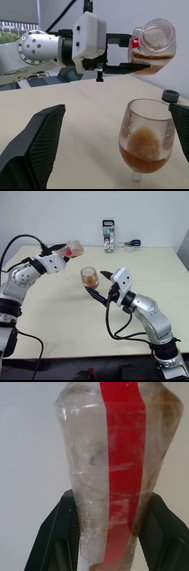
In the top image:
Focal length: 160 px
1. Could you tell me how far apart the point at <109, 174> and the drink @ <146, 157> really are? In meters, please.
About 0.120m apart.
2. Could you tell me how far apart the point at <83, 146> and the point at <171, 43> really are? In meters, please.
About 0.271m apart.
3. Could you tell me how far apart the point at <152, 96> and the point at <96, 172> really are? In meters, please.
About 0.456m apart.
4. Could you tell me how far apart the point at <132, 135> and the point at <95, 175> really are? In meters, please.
About 0.133m apart.
